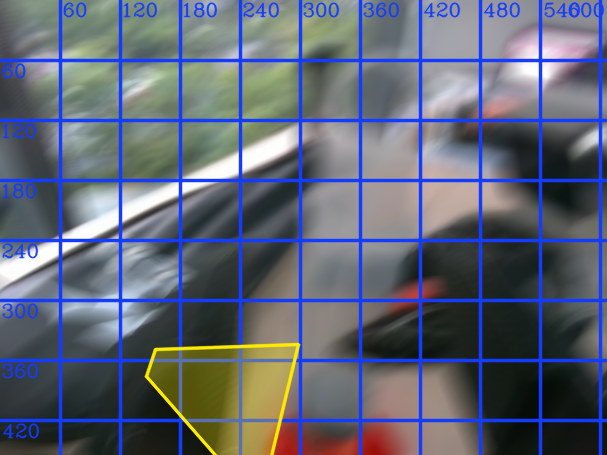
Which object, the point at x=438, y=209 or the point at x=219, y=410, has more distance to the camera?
point at x=438, y=209
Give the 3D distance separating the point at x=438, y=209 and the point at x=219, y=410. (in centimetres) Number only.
55.7
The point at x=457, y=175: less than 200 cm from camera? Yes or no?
yes
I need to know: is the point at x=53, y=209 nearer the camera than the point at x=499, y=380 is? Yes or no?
no
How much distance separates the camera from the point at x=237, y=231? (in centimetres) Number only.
46.7
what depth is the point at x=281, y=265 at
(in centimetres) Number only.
43.1
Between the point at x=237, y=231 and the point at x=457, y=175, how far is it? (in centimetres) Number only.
42.9
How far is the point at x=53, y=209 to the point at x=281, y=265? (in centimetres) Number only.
51.4
